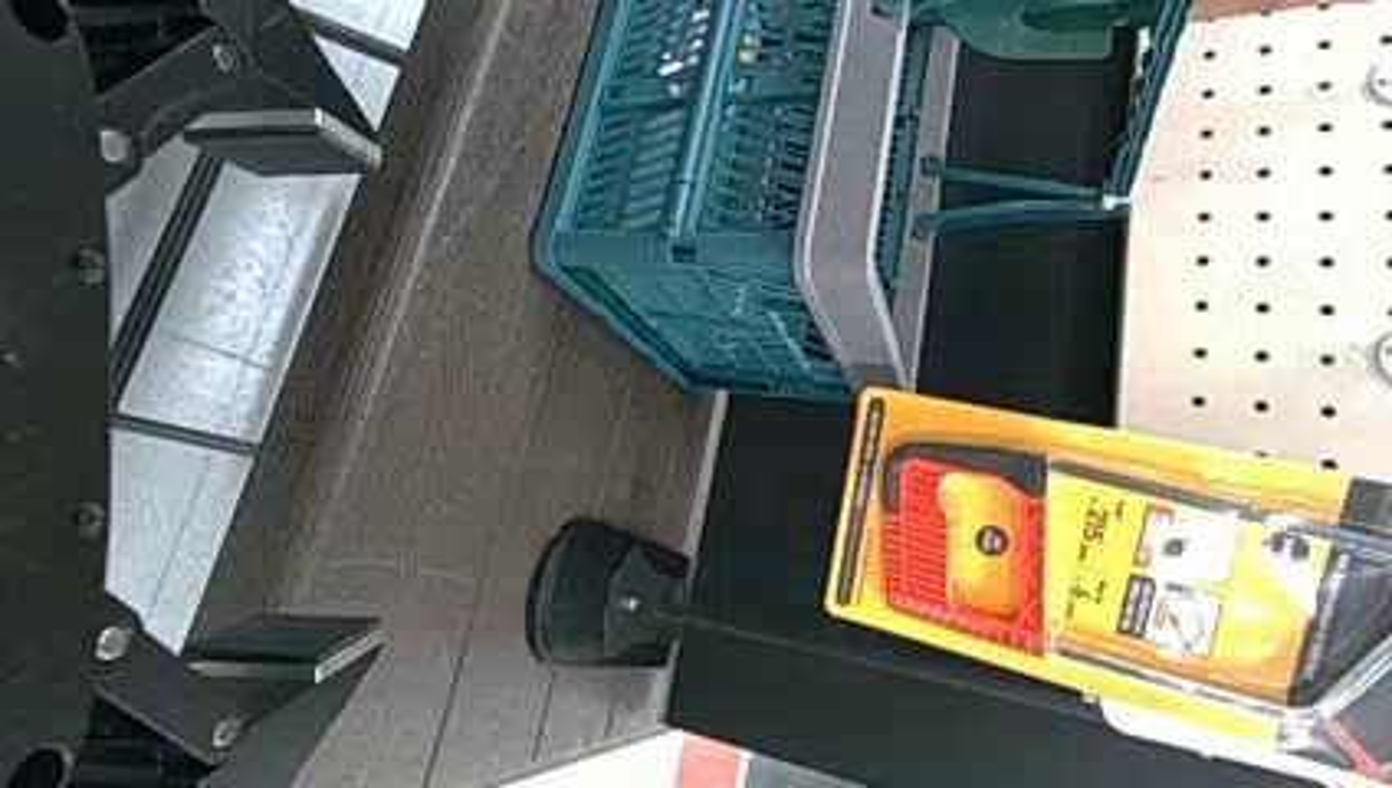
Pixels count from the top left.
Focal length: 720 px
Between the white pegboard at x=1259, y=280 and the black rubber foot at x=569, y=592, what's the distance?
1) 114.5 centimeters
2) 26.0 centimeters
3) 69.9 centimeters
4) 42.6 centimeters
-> 4)
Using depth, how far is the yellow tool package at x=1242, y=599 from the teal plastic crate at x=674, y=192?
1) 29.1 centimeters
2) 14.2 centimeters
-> 1)
